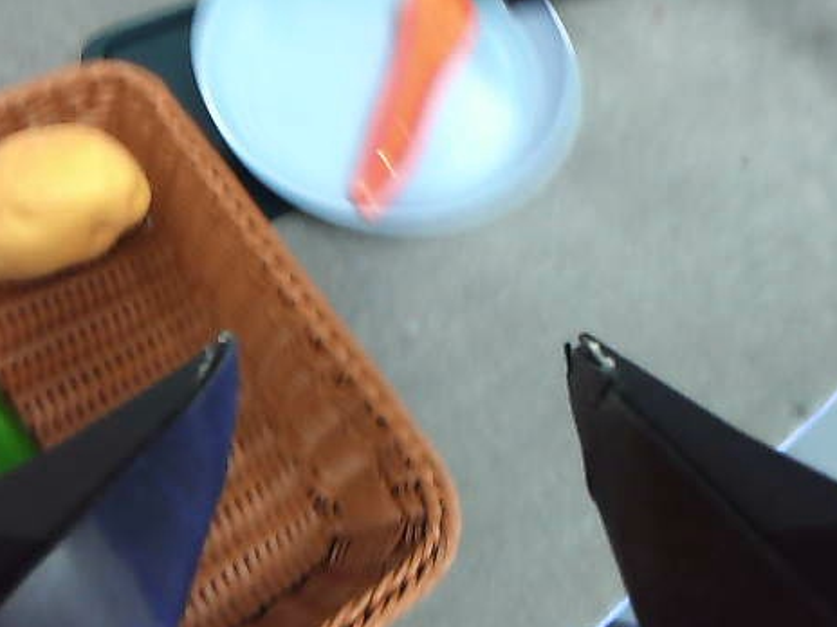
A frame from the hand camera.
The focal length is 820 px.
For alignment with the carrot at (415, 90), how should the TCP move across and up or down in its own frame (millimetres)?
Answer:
Right: 5 mm, down: 39 mm.
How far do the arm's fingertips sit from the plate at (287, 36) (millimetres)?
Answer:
Approximately 416 mm.
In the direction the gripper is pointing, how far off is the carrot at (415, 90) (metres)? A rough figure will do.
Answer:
Approximately 0.37 m.
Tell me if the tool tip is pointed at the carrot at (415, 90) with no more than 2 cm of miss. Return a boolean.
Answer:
False
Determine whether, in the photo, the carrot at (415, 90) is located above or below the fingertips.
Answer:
Above.
